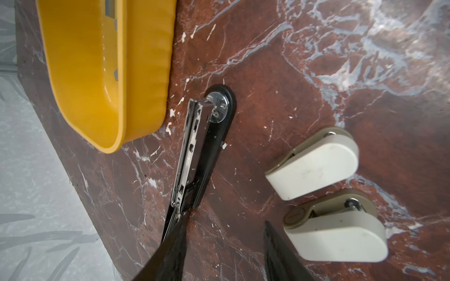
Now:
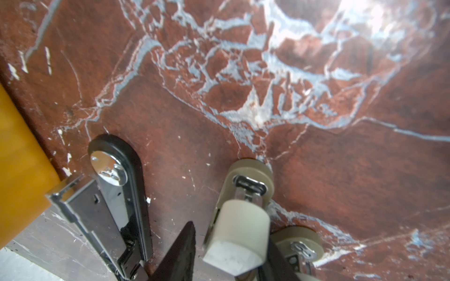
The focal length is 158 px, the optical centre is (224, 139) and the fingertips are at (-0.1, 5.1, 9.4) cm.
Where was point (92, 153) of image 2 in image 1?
[209, 94]
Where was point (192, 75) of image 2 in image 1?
[306, 48]
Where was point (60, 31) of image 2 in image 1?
[230, 15]
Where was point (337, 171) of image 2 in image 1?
[402, 135]
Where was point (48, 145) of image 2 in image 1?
[172, 90]
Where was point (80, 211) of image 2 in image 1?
[200, 117]
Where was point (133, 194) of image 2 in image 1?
[220, 133]
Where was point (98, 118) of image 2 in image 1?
[222, 72]
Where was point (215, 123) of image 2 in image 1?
[310, 83]
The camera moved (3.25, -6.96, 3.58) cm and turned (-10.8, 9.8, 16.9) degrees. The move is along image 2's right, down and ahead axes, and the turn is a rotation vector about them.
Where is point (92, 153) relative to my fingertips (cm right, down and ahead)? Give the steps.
Same point in image 1: (209, 94)
Lens distortion: small
Corrected for the turn = (209, 94) rotated by (10.8, -9.8, -16.9) degrees = (160, 69)
Disparity in y = 69 - 153 = -84 px
Pixels from centre = 69 - 139 = -70 px
Depth = (focal length * move down - pixels from centre * move ahead) / disparity = (158 * (-6.96) - (-70) * 3.58) / (-84) = (-1099.68 - (-250.6)) / (-84) = -849.08 / (-84) = 10.1 cm
Right of the camera = (x - centre x) * depth / focal length = (92 - 224) * 10.1 / 158 = -8.4 cm
Down from the camera = (y - centre y) * depth / focal length = (153 - 139) * 10.1 / 158 = 0.9 cm
Offset = (right, down, depth) - fingertips = (-8.4, 0.9, 10.1) - (-0.1, 5.1, 9.4) = (-8.3, -4.2, 0.7) cm
If I closed now, would that point be between the fingertips? no
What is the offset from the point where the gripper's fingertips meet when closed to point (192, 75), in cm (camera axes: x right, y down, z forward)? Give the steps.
Same point in image 1: (306, 48)
Lens distortion: small
Corrected for the turn = (306, 48) rotated by (10.8, -9.8, -16.9) degrees = (248, -8)
Disparity in y = -8 - 75 = -83 px
Pixels from centre = -8 - 139 = -147 px
Depth = (focal length * move down - pixels from centre * move ahead) / disparity = (158 * (-6.96) - (-147) * 3.58) / (-83) = (-1099.68 - (-526.26)) / (-83) = -573.42 / (-83) = 6.9 cm
Right of the camera ~ -1.4 cm
Down from the camera ~ -2.6 cm
Offset = (right, down, depth) - fingertips = (-1.4, -2.6, 6.9) - (-0.1, 5.1, 9.4) = (-1.3, -7.7, -2.5) cm
If I closed now, would that point be between the fingertips? no
